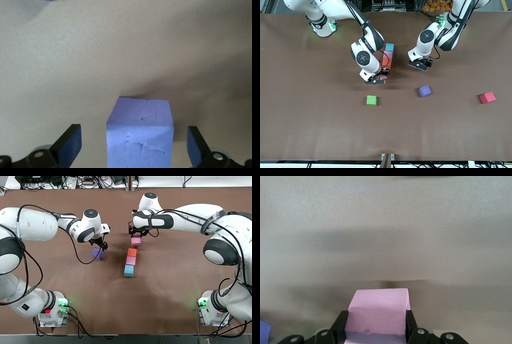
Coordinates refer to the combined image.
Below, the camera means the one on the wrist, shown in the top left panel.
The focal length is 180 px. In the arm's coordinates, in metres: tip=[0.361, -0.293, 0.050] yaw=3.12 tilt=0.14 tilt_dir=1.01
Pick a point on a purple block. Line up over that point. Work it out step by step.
Purple block: at (141, 139)
Spot straight below the gripper: (134, 134)
Gap right in the image: about 0.006 m
Gap up in the image: about -0.004 m
Image right, in the arm's axes = (cos(yaw), sin(yaw)) = (cos(3.12), sin(3.12)) = (-1.000, 0.022)
Image up, in the arm's axes = (-sin(yaw), cos(yaw)) = (-0.022, -1.000)
Move = gap right * image right + gap up * image up = 0.006 * (-1.000, 0.022) + (-0.004) * (-0.022, -1.000) = (-0.006, 0.004) m
Goal = tip + move = (0.361, -0.293) + (-0.006, 0.004) = (0.355, -0.289) m
Distance to move = sqrt((-0.006)^2 + 0.004^2) = 0.007 m
Lined up before moving (within 0.02 m)? 0.007 < 0.02, so yes
